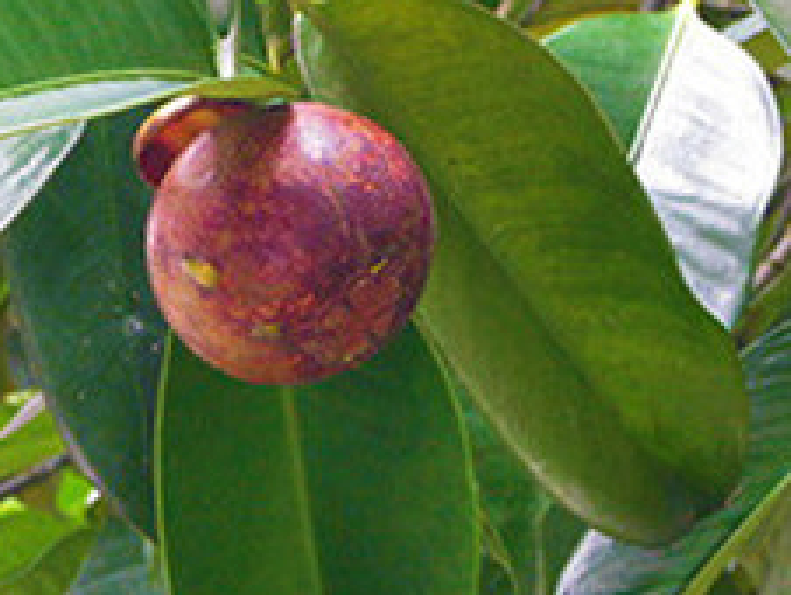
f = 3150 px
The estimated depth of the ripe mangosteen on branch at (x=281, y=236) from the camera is 595mm.
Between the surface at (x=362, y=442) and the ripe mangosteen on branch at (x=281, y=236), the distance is 77mm.
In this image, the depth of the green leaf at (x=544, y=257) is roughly 628mm.
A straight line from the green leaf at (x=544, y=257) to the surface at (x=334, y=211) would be 61mm long.
